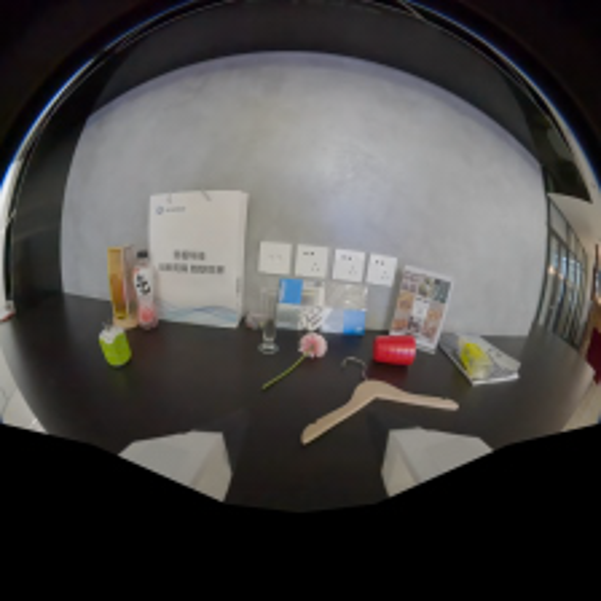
Estimate, in the real 3D scene, the distance from the pink flower at (312,347) to the surface at (422,312).
~0.321 m

Estimate, in the real 3D scene, the distance from the dark table at (202,390) to the white bag at (199,256).
~0.326 m

Estimate, in the real 3D scene, the distance from the red cup at (393,350) to the green universal adapter at (116,347).
~0.576 m

Estimate, in the real 3D scene, the distance from the surface at (336,398) to the surface at (234,393).
~0.177 m

Estimate, in the real 3D scene, the distance from the surface at (122,366) to the surface at (376,371).
~0.545 m

Estimate, in the real 3D scene, the distance from the surface at (299,374) to the surface at (406,344).
~0.242 m

I need to know which is nearer the camera, the surface at (376,371) or the dark table at (202,390).
Going with the dark table at (202,390).

Quick one: the green universal adapter at (116,347) or the white bag at (199,256), which is farther out from the camera?
The white bag is more distant.

